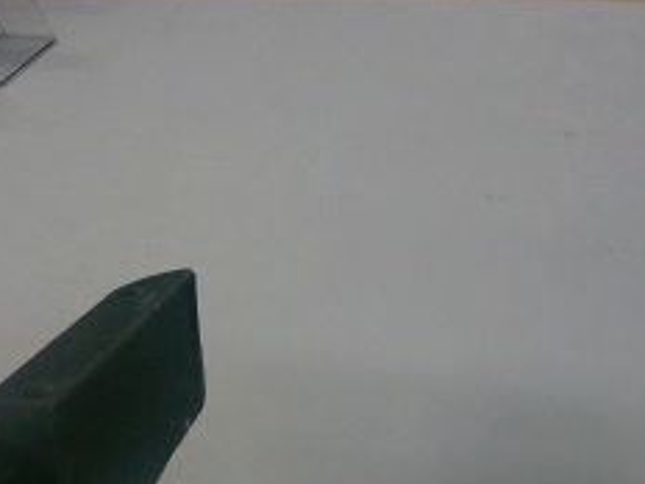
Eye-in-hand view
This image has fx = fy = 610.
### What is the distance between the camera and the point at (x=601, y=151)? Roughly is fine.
243 mm

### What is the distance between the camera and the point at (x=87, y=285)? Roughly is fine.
247 mm

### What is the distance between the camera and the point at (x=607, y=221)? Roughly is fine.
218 mm

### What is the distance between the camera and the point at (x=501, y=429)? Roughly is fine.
172 mm

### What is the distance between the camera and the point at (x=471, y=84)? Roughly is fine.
290 mm

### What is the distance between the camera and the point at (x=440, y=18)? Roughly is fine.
337 mm

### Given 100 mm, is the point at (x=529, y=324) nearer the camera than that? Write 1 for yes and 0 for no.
0

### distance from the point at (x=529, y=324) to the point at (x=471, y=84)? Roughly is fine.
141 mm

